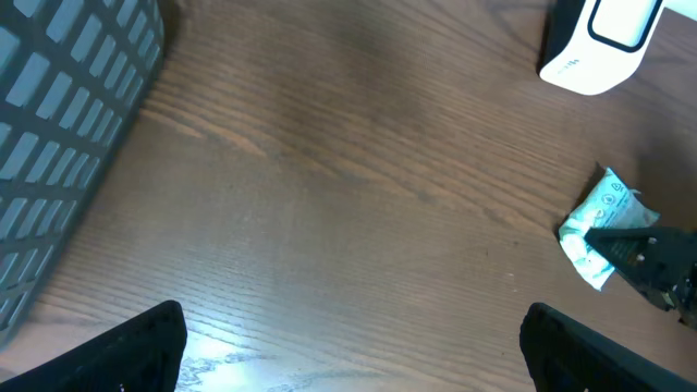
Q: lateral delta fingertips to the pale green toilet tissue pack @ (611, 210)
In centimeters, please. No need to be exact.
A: With respect to the gripper tips, the lateral displacement of the pale green toilet tissue pack @ (611, 210) is 30 cm to the right.
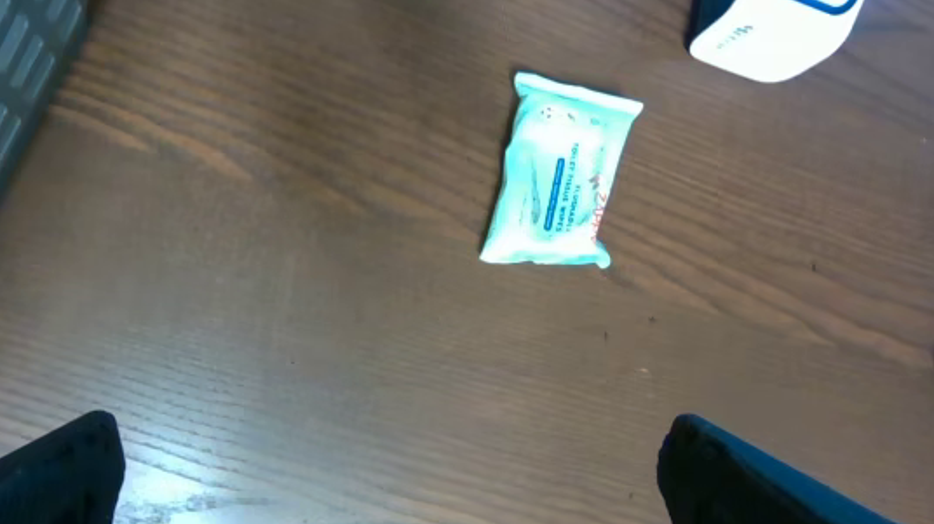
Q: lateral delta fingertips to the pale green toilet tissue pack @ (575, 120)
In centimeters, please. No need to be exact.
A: With respect to the gripper tips, the lateral displacement of the pale green toilet tissue pack @ (575, 120) is 12 cm to the right.
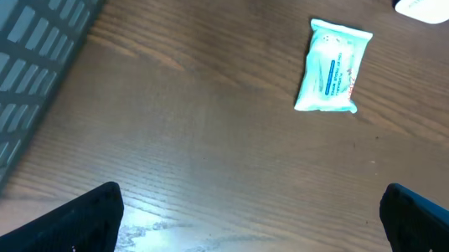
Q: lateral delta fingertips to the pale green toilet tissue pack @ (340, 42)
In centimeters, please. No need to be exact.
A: With respect to the gripper tips, the lateral displacement of the pale green toilet tissue pack @ (340, 42) is 12 cm to the right.
